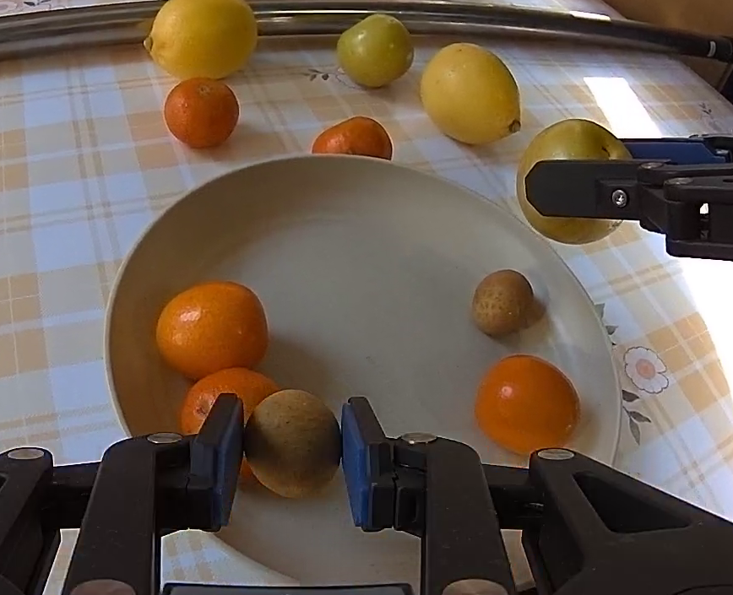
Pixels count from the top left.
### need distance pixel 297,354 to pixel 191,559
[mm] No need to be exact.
90 millimeters

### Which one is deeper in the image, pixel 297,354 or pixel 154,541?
pixel 297,354

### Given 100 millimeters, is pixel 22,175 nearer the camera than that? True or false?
false

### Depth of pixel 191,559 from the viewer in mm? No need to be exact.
184 millimeters

